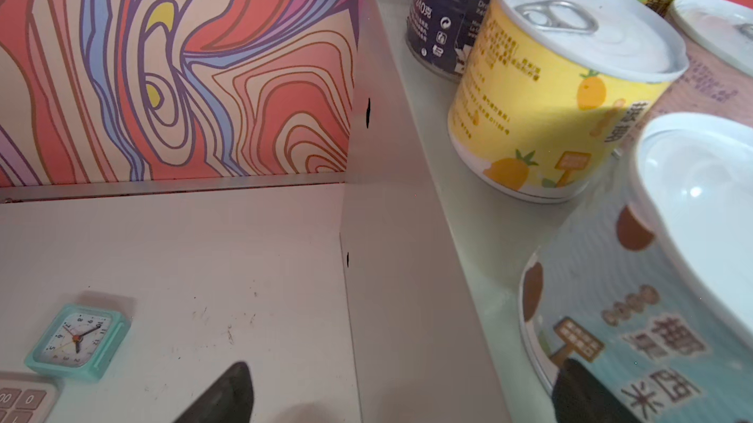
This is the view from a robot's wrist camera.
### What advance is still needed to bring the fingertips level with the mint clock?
20.0 centimeters.

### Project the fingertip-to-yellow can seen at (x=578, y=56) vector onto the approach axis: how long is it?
5.5 centimeters.

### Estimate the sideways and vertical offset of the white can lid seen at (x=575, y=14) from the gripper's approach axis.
6.8 centimeters to the right, 7.9 centimeters up.

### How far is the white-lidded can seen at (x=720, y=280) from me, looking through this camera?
6.9 centimeters.

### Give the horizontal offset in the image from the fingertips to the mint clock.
33.1 centimeters to the left.

